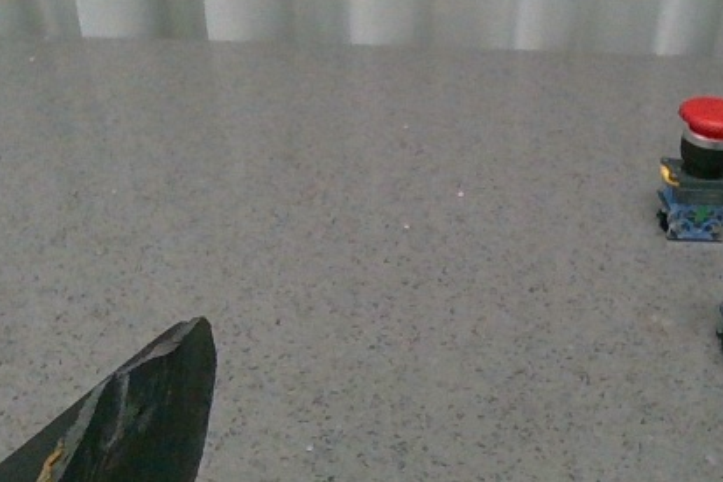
- If the gripper moves 10 centimetres in the direction it points, is it still short of the red-capped button at x=713, y=116, or not? Yes or no?
- yes
- left or right of the gripper, the red-capped button at x=713, y=116?
- For the red-capped button at x=713, y=116, it's right.
